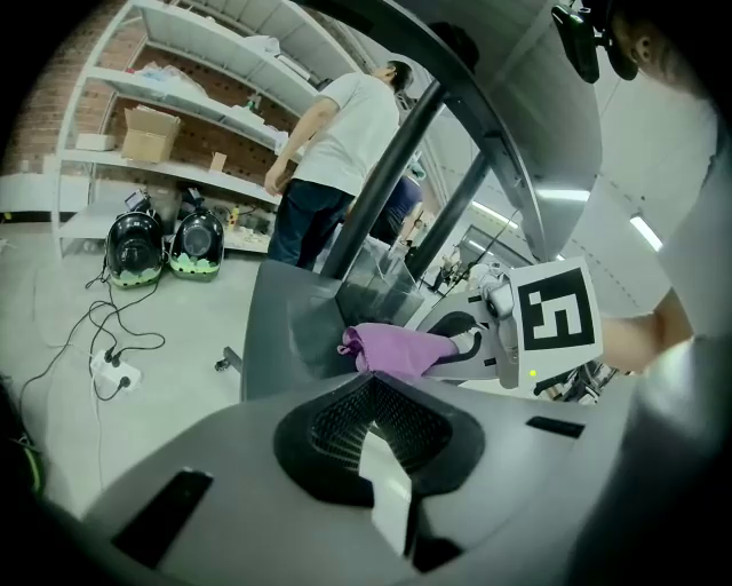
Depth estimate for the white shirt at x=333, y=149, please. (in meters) 0.642 m
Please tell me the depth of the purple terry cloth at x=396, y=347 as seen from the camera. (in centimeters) 15.2 cm
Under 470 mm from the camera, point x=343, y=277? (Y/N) Y
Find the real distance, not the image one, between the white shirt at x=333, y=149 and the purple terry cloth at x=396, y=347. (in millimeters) 849 mm
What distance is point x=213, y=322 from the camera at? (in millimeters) 695 mm
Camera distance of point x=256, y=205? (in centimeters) 158.6 cm
